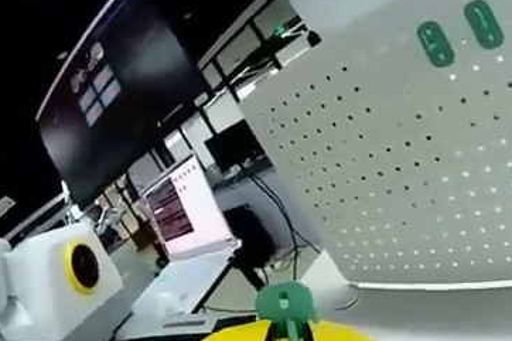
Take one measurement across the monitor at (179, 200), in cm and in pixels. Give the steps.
Physical size ≈ 23.2 cm
Edges: (166, 172), (202, 251)
Size in pixels = √((202 - 166)² + (251 - 172)²) = 87 px
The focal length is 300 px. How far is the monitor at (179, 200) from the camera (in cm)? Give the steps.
Depth = focal length · physical size / size in pixels = 300 · 23.2 / 87 = 80.0 cm
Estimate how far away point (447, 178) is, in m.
0.296
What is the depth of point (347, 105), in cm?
32.8
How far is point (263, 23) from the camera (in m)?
3.580
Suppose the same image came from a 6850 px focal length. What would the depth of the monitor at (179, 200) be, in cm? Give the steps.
Depth = focal length · physical size / size in pixels = 6850 · 23.2 / 87 = 1826.7 cm
